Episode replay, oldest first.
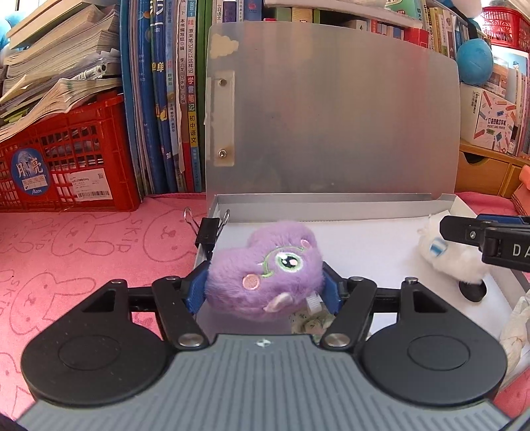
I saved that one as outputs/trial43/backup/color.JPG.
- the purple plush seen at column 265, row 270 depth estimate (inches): 4.9
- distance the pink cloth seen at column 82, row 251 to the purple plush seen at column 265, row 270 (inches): 8.3
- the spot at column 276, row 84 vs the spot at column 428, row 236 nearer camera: spot at column 428, row 236
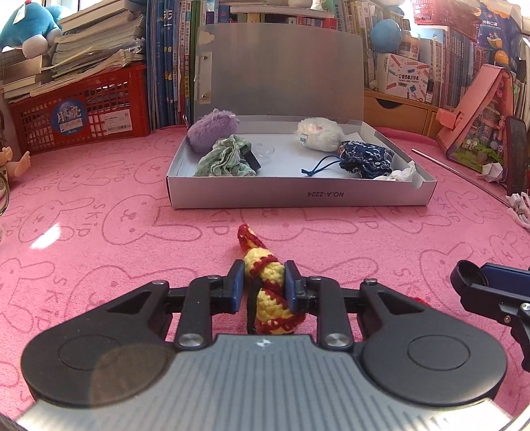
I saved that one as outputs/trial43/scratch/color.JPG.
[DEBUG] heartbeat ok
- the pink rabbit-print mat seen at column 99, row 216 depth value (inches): 8.5
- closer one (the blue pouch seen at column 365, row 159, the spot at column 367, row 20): blue pouch seen at column 365, row 159
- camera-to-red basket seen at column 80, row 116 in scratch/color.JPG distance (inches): 14.8
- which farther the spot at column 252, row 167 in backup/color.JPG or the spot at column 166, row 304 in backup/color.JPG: spot at column 252, row 167 in backup/color.JPG
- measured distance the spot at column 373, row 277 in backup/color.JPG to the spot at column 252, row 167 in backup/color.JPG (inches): 6.2
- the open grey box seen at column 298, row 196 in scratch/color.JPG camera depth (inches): 9.2
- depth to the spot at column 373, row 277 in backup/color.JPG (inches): 7.5
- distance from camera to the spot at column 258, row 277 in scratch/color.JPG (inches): 5.5
